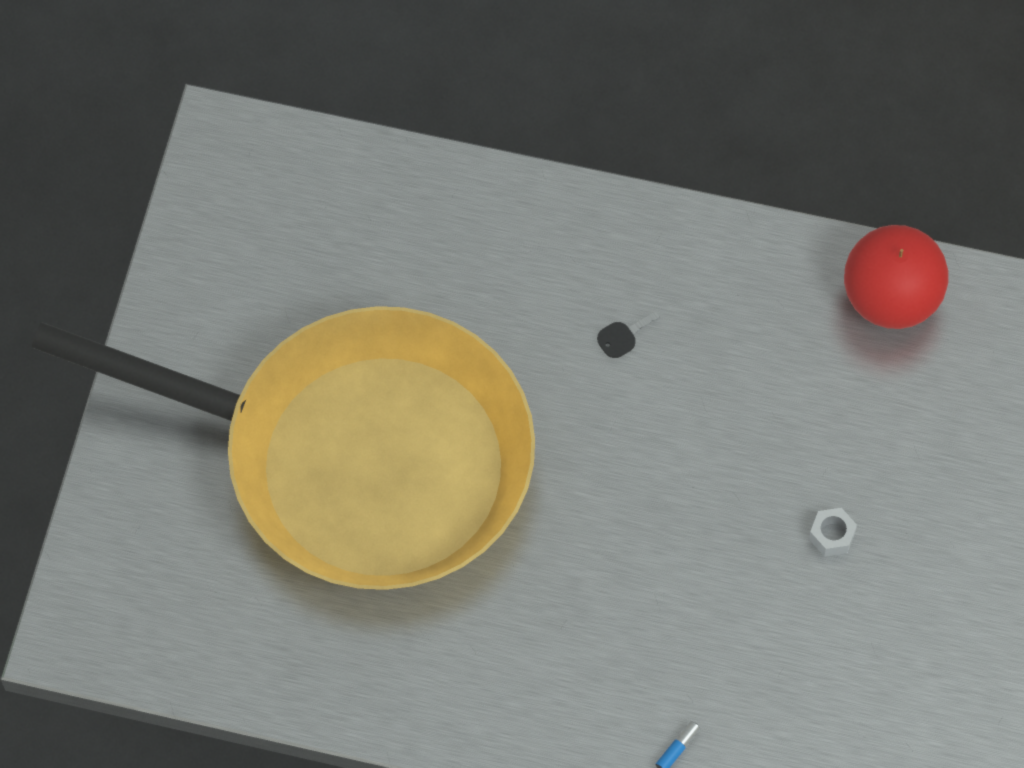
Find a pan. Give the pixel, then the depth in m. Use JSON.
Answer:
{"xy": [361, 441], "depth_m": 2.920}

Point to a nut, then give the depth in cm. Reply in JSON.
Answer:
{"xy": [835, 519], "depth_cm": 288.4}

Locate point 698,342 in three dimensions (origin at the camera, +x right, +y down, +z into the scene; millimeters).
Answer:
(150, -33, 2957)

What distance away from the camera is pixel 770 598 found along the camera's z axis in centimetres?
286.9

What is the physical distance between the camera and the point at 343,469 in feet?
9.549

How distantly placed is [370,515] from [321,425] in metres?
0.087

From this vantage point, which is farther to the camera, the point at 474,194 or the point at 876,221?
the point at 876,221

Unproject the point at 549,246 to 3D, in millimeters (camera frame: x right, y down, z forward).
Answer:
(30, -112, 2993)

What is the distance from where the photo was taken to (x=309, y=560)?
286.0cm

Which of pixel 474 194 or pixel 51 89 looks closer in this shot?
pixel 474 194

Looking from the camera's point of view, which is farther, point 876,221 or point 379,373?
point 876,221

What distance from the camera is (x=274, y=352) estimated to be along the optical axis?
2.907 metres

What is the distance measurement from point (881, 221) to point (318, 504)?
3.269 feet

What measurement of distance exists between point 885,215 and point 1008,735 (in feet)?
3.243

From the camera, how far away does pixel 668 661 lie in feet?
9.345

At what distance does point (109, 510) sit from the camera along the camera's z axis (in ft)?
9.521

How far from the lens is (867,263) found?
2908 millimetres

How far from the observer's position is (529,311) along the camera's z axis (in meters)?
2.969

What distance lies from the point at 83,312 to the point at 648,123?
23.78 inches
